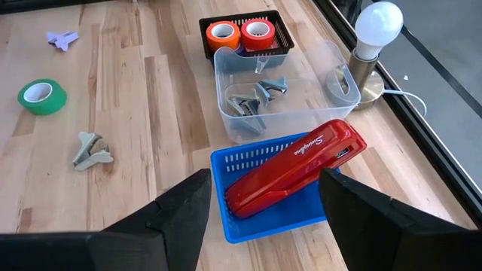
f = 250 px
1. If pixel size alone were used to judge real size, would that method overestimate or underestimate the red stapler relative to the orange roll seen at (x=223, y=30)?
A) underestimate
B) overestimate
B
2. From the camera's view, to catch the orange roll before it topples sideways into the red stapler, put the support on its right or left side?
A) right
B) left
A
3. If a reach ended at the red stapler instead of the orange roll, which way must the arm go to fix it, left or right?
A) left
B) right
A
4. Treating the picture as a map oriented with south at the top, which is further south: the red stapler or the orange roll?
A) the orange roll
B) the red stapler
A
